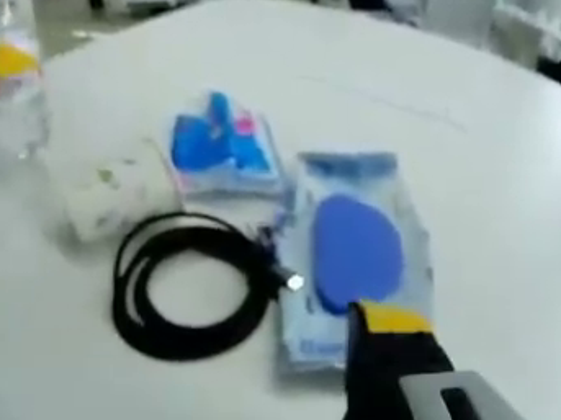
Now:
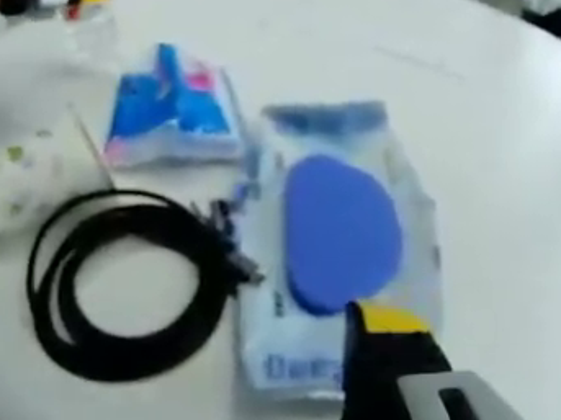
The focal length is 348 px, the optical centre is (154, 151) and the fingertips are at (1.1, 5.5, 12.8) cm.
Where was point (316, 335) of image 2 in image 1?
[337, 328]
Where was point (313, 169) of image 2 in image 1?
[335, 205]
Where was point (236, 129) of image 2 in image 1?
[275, 170]
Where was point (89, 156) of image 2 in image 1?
[168, 184]
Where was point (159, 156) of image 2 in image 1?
[214, 187]
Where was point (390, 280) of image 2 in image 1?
[392, 292]
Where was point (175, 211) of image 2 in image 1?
[231, 232]
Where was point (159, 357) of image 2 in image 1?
[216, 342]
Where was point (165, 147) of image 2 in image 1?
[219, 181]
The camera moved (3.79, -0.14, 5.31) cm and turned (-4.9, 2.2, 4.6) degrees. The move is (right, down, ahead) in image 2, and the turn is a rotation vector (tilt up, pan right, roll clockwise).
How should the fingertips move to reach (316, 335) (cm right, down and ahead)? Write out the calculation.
Match in image 1: (337, 328)
Lens distortion: too large to triangulate
Depth by eye ≈ 13.5 cm
Right of the camera ≈ 7.7 cm
Down from the camera ≈ 8.8 cm
Offset = (right, down, depth) − fingertips = (7.7, 8.8, 13.5) − (1.1, 5.5, 12.8) = (6.6, 3.3, 0.7) cm
Between the fingers? no
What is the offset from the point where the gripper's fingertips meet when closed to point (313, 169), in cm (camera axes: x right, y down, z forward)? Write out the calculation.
Match in image 1: (335, 205)
Lens distortion: too large to triangulate
Depth by eye ≈ 21.2 cm
Right of the camera ≈ 10.5 cm
Down from the camera ≈ 1.2 cm
Offset = (right, down, depth) − fingertips = (10.5, 1.2, 21.2) − (1.1, 5.5, 12.8) = (9.4, -4.3, 8.4) cm
Between the fingers? no
